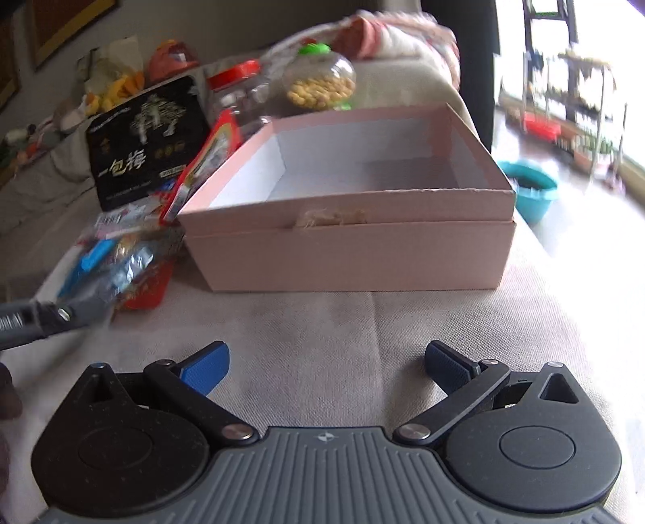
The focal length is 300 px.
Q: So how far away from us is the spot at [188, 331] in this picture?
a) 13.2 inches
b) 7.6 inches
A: b) 7.6 inches
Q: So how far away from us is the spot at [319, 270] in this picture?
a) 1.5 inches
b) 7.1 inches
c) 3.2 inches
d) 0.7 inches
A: b) 7.1 inches
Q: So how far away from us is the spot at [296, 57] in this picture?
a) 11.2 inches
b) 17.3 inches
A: a) 11.2 inches
